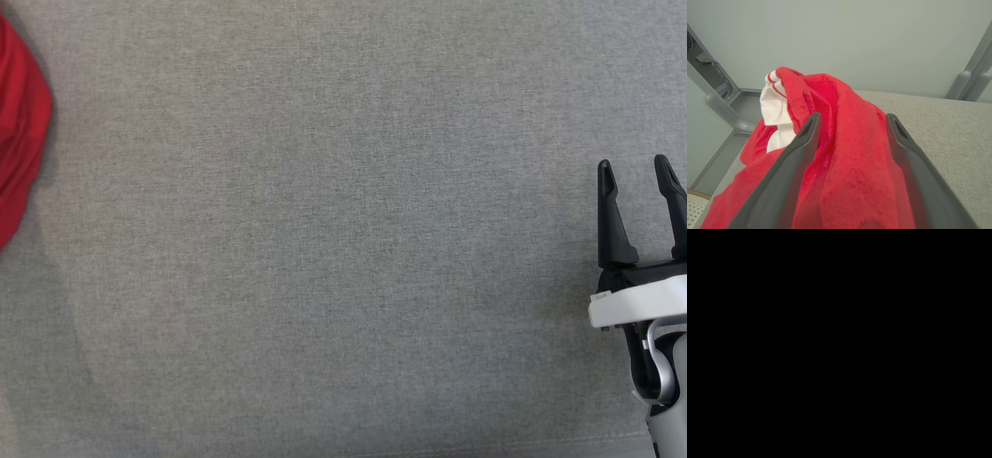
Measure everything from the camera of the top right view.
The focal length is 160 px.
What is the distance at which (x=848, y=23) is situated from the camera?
430mm

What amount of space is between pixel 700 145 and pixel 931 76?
79.1cm

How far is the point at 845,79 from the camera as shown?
58.3cm

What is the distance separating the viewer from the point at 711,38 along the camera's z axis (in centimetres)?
56.4

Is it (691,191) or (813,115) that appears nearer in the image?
(813,115)

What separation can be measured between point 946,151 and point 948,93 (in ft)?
1.503

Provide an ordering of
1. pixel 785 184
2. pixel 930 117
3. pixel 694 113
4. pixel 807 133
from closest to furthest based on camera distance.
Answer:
1. pixel 785 184
2. pixel 807 133
3. pixel 930 117
4. pixel 694 113

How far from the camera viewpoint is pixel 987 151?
0.585 ft

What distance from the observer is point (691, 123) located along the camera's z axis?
472 mm

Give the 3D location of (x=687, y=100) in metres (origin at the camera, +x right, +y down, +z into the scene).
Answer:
(-0.441, -0.039, 0.452)

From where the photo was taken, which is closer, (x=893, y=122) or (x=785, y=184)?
(x=785, y=184)

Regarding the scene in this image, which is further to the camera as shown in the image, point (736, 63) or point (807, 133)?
point (736, 63)

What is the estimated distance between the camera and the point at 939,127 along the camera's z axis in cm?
21.1

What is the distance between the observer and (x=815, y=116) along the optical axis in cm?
10.1

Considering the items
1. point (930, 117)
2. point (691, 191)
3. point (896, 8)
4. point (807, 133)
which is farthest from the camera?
point (691, 191)

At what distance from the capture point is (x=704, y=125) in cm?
51.3

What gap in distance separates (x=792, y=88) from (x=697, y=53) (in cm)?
183.3

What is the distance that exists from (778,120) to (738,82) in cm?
72.4

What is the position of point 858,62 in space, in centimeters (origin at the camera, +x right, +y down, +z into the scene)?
(6.5, -17.7, 52.3)

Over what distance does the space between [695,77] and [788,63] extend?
280 millimetres

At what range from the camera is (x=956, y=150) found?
0.604 ft

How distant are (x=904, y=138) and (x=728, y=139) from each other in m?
0.701

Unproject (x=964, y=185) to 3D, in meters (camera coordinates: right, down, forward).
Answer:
(0.135, 0.077, 0.158)
